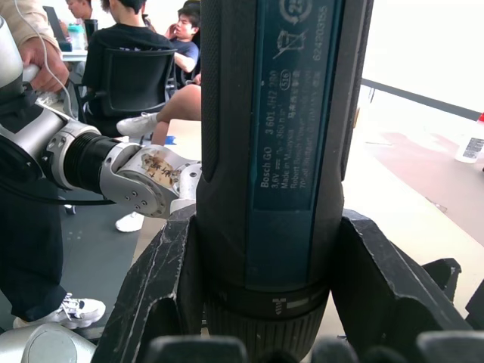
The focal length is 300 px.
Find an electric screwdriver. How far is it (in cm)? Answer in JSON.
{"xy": [283, 60], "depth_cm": 5.6}
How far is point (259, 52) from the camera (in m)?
0.06
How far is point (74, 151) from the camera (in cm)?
26.1
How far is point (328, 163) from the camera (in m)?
0.06
